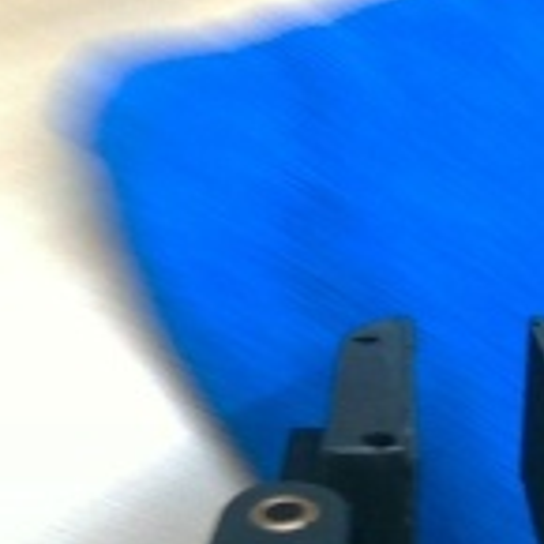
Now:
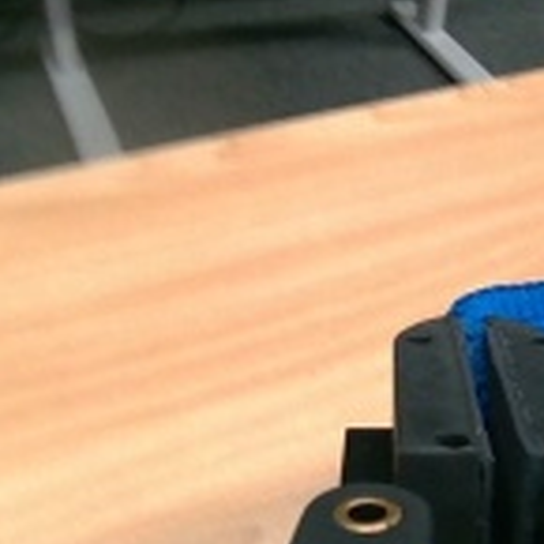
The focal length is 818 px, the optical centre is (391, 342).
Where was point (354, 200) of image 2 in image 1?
out of view
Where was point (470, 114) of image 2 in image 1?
out of view
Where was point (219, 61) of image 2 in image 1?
out of view
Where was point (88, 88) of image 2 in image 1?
out of view
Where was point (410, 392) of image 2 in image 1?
on the gripper
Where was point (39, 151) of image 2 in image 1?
out of view
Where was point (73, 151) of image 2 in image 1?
out of view
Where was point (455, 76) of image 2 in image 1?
out of view
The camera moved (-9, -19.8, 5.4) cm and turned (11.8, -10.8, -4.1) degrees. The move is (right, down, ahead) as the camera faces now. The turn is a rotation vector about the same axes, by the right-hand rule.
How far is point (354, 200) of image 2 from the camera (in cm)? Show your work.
In image 1: out of view, so can't triangulate
Depth by eye ≈ 31.9 cm
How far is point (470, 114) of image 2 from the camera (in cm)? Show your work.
In image 1: out of view, so can't triangulate
Depth by eye ≈ 37.1 cm
